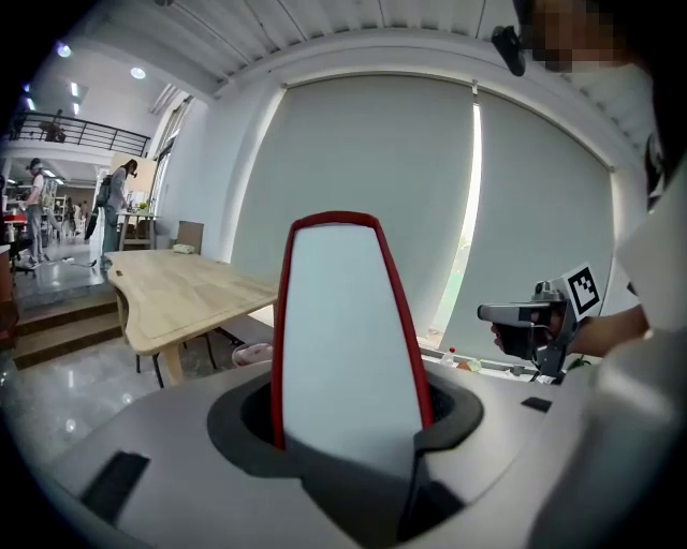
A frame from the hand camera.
Prompt: I need to know if the point at (237, 145) is closer than 400 millimetres to the camera.
Response: No

Prompt: Of the two, the point at (376, 353) and the point at (464, 156), which one is farther back?
Response: The point at (464, 156)

Prompt: The point at (337, 189) — depth in mm?
Response: Approximately 1030 millimetres

Prompt: The point at (233, 250) vs the point at (355, 152): is the first one nearer the camera?
Response: No

